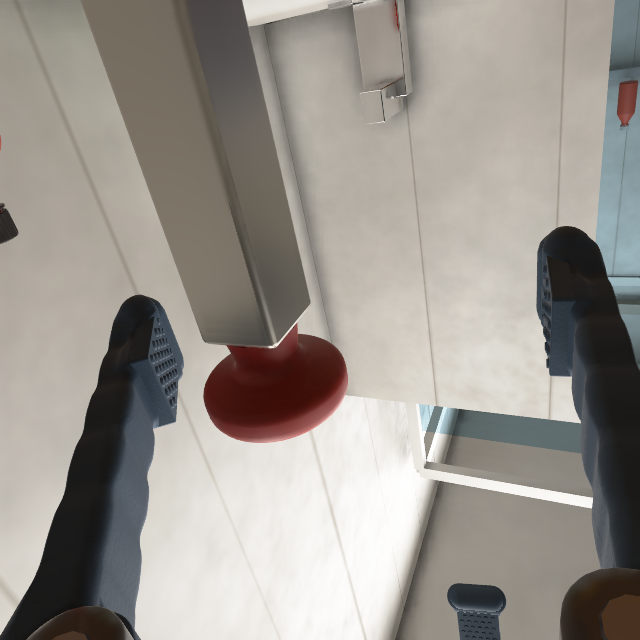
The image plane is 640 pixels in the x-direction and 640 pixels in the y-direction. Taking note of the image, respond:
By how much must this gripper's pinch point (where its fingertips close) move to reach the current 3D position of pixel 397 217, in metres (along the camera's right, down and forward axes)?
(0.115, -0.159, 0.639)

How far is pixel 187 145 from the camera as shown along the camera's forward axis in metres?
0.088

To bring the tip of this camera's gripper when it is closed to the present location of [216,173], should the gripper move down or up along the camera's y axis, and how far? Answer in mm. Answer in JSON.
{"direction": "up", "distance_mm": 20}

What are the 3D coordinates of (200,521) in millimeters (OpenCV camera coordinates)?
(-156, 263, 661)

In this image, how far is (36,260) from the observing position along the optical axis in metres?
0.440

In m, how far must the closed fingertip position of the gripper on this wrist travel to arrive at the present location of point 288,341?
0.065

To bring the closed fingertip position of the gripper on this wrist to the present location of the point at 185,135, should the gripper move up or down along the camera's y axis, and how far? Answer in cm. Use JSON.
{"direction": "up", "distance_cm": 2.6}

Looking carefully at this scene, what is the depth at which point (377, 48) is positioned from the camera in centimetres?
66.9

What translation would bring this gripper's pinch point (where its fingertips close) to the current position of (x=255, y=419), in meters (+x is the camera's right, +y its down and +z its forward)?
(-0.023, 0.028, -0.066)

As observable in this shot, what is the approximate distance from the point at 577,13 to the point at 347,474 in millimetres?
910

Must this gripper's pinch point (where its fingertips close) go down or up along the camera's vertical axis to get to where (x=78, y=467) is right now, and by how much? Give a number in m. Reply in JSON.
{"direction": "down", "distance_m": 0.038}

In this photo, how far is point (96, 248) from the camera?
19.51 inches

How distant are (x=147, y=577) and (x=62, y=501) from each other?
0.560m

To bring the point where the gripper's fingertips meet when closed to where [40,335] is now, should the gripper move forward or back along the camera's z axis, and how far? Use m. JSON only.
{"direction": "forward", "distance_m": 0.270}

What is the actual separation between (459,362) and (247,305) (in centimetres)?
85.8

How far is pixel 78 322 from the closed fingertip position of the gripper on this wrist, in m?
0.387

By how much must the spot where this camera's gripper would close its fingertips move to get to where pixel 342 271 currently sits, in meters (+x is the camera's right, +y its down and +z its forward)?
(0.031, -0.081, 0.735)

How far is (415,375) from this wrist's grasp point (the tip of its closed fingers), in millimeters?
820

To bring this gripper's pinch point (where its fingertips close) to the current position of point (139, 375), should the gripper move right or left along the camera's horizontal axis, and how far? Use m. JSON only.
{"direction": "left", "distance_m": 0.061}

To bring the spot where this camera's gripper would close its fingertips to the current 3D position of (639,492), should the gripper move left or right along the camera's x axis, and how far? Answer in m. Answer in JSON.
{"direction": "right", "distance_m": 0.041}
